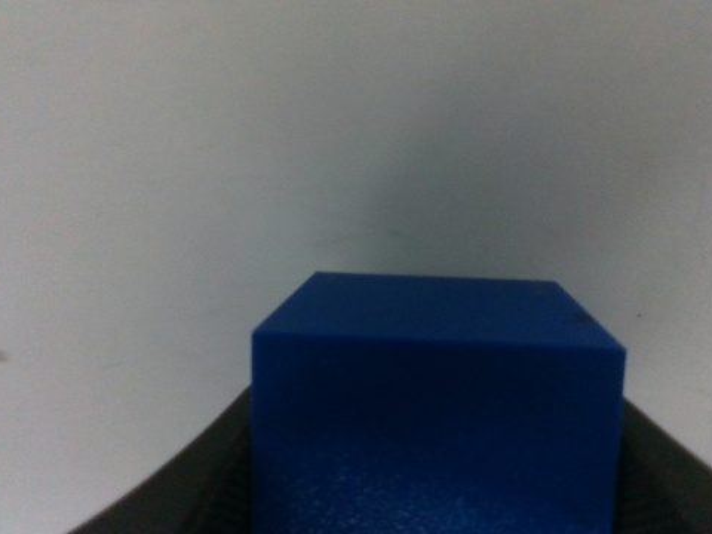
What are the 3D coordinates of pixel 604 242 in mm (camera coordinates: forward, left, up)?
(158, -59, 6)

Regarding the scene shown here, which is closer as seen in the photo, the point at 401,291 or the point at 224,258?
the point at 401,291

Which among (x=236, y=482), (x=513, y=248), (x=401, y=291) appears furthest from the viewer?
(x=513, y=248)

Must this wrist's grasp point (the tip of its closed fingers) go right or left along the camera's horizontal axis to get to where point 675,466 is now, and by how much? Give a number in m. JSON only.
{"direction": "right", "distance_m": 0.031}

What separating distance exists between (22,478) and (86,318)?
0.046 metres

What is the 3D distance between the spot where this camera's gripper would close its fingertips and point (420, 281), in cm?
4.4

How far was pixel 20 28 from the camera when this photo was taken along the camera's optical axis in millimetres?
153

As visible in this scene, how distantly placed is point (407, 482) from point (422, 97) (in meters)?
0.088

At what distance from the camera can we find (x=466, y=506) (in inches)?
3.92

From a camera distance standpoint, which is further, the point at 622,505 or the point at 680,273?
the point at 680,273

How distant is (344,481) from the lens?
10.1cm

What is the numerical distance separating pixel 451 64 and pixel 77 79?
0.277 ft

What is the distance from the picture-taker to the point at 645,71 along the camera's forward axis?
0.150 metres

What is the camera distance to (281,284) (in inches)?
6.36

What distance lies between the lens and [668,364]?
0.535 feet

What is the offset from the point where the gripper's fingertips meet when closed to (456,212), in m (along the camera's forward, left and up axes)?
(0.039, -0.012, 0.045)

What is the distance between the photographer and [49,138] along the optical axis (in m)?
0.157

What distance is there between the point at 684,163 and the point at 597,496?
0.295 feet

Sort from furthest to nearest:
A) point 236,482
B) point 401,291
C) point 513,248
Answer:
point 513,248 > point 401,291 > point 236,482

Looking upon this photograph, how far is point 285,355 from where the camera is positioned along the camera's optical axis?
0.100 metres

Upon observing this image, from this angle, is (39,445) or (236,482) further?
(39,445)

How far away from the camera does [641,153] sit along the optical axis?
153 mm

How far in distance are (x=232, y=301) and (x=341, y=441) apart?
0.233 ft

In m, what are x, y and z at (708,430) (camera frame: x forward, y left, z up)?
(0.166, -0.088, -0.041)

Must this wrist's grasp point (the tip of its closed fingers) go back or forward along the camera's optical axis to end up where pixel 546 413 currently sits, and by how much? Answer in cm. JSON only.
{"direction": "back", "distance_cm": 2.1}

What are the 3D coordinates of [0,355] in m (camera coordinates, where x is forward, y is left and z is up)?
(0.167, 0.086, -0.021)

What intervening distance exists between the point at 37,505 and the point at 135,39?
0.118 metres
